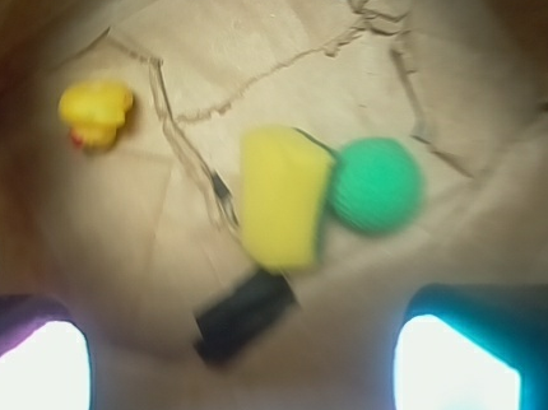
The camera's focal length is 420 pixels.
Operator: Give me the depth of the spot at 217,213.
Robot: 0.203 meters.
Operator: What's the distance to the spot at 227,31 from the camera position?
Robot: 0.200 meters.
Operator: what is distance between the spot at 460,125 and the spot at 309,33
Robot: 0.084 meters.
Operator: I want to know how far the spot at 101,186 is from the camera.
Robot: 0.201 meters.
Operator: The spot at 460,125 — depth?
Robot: 0.201 meters.
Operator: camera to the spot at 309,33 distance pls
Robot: 0.200 meters.
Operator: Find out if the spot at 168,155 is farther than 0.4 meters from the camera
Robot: No.
